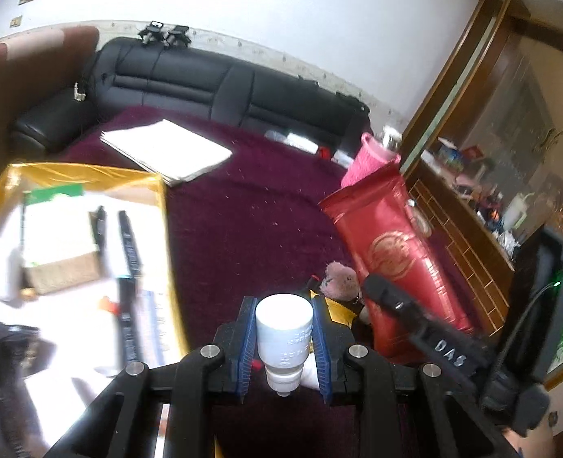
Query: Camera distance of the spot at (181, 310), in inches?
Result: Approximately 8.1 inches
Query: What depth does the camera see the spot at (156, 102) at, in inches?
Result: Approximately 40.6 inches
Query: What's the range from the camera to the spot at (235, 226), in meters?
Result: Approximately 0.319 meters
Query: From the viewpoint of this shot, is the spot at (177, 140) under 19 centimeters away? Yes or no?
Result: No
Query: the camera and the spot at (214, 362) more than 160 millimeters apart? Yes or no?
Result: No
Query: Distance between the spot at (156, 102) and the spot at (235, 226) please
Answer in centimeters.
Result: Approximately 111.8 centimeters
